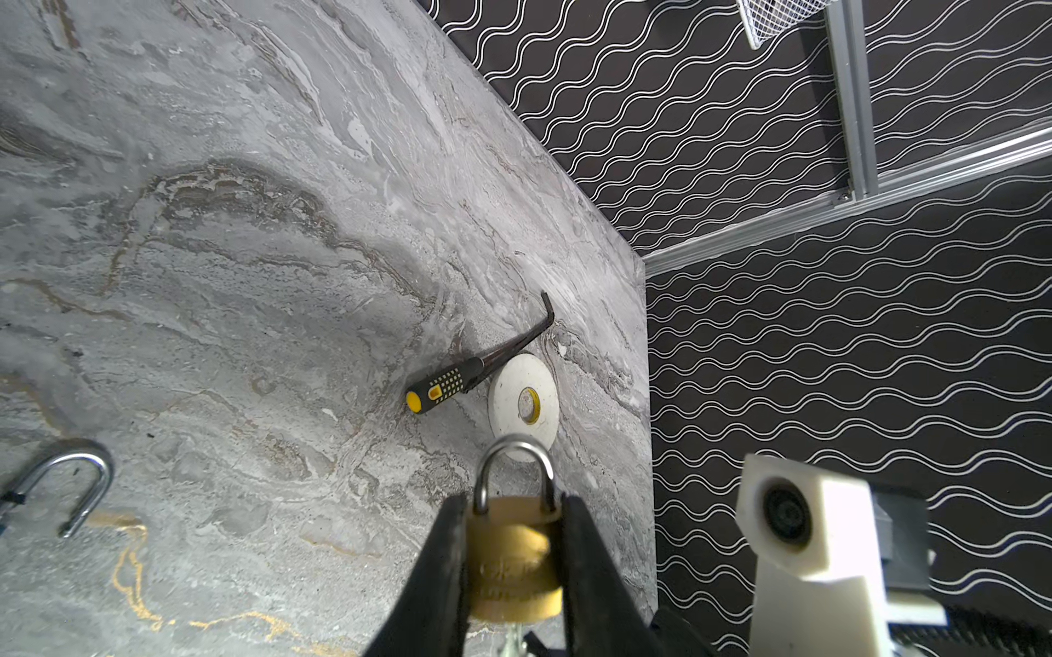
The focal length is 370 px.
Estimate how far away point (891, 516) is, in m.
0.117
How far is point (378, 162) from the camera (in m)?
0.371
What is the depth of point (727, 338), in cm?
72.4
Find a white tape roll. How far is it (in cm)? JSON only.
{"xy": [524, 395], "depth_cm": 45.0}
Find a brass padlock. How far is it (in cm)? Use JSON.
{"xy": [513, 525], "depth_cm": 7.7}
